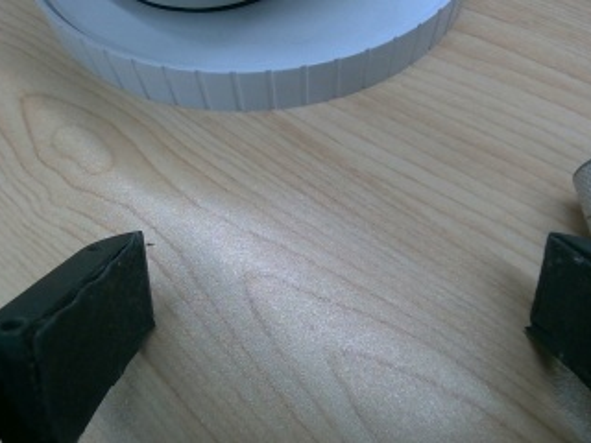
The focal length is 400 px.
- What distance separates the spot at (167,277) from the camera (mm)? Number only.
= 102
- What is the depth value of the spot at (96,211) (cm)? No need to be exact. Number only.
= 11
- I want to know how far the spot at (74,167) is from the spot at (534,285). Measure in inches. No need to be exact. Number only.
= 5
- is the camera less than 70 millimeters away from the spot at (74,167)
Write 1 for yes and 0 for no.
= 0
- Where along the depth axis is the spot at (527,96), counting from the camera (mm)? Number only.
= 127
